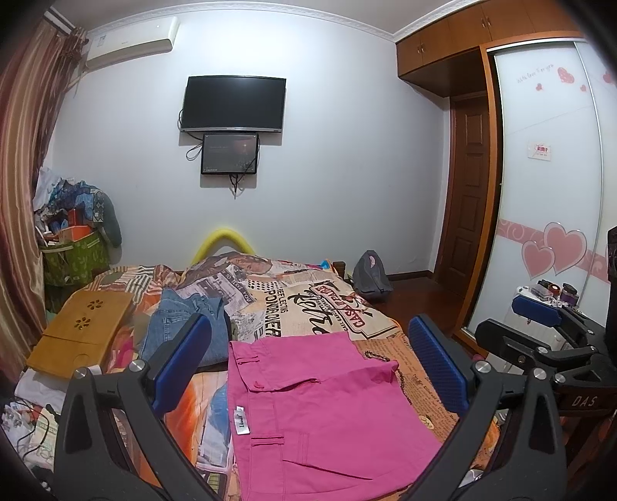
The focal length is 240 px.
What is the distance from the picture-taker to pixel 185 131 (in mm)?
1318

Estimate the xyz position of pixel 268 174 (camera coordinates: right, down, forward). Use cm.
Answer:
(-29.7, -54.1, 164.9)

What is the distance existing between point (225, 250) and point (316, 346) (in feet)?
4.392

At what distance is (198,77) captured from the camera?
120.3cm

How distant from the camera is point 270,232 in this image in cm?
178.6

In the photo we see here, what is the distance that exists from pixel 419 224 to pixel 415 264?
0.437 m

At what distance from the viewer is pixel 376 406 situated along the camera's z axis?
332 millimetres

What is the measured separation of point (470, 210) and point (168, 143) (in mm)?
2588

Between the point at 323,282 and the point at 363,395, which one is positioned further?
the point at 323,282

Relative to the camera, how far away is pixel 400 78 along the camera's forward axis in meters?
1.695

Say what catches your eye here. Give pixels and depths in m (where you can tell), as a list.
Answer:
- wardrobe [548, 193]
- wooden lap tray [81, 332]
- printed bedspread [309, 301]: 0.731 m
- grey backpack [370, 276]: 1.840 m

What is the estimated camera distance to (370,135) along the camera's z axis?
70.55 inches

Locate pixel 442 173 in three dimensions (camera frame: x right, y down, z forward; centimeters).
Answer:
(139.6, -78.9, 213.5)

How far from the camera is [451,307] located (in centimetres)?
177.4

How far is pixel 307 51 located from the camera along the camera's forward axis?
1412 millimetres

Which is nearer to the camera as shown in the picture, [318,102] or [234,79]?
[234,79]

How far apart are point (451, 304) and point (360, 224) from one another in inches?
44.31

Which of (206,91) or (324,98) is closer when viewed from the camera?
(206,91)
